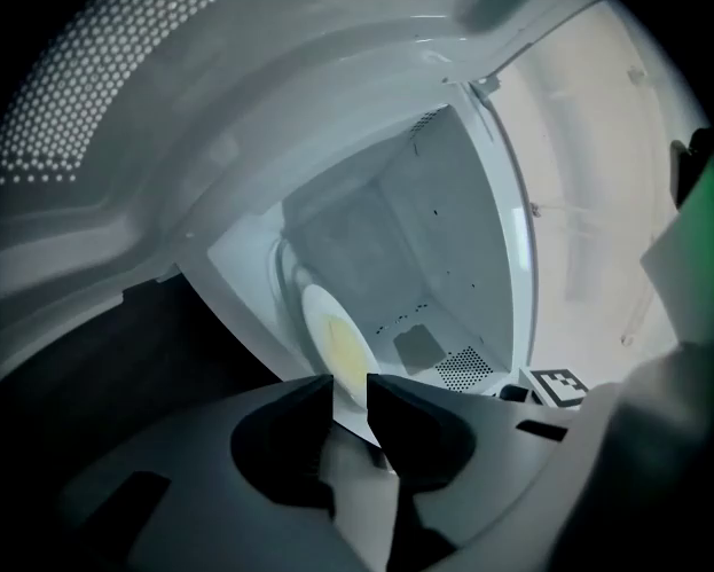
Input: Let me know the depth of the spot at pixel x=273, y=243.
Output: It's roughly 169 millimeters from the lens.
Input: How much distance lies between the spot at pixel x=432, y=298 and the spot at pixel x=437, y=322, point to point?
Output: About 71 millimeters apart.
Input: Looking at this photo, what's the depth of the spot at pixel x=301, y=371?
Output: 132 millimeters or so.
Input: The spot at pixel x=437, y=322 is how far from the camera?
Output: About 321 millimeters from the camera.
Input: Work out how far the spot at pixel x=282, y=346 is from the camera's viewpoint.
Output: Somewhere near 121 millimeters.
